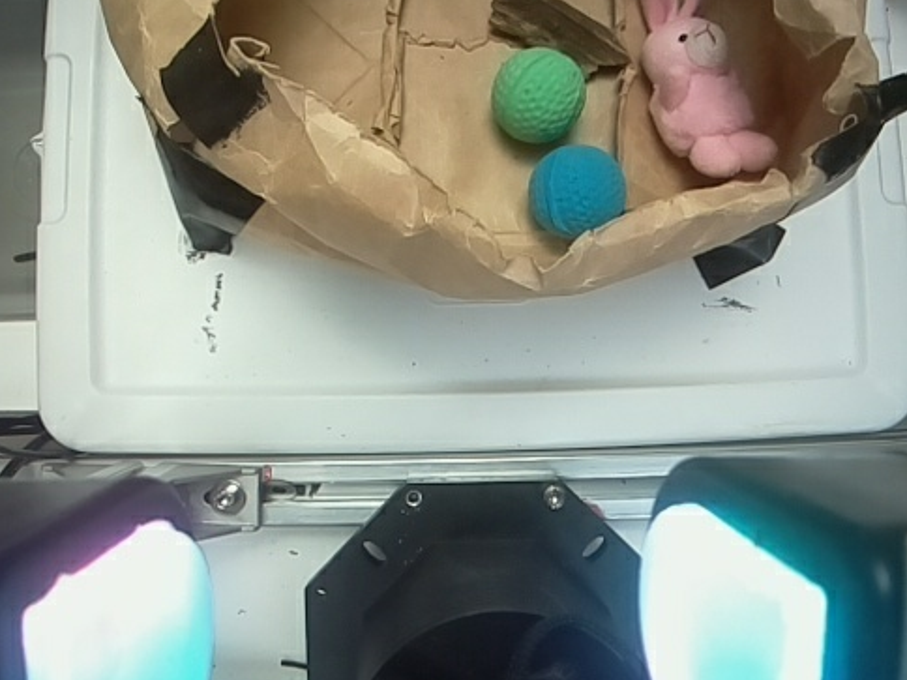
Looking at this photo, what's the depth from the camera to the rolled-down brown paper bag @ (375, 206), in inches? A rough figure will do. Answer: 7 inches or so.
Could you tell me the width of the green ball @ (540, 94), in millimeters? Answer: Something like 39 millimeters.
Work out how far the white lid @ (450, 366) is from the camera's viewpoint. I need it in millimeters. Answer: Estimated at 283 millimeters.
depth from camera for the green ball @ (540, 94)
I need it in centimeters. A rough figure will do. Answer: Around 25 centimeters.
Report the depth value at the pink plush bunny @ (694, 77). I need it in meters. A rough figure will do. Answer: Roughly 0.26 meters from the viewpoint.
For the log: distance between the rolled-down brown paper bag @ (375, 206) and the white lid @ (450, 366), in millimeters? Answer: Looks like 131 millimeters.
